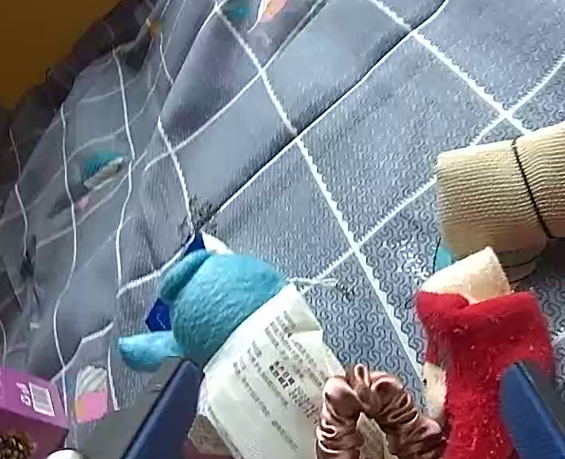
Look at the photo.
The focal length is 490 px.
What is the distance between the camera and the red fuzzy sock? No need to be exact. The red fuzzy sock sits about 14 centimetres away.
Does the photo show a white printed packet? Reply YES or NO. YES
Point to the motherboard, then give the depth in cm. The camera can't see the motherboard from here.
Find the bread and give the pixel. I don't see the bread anywhere in the frame.
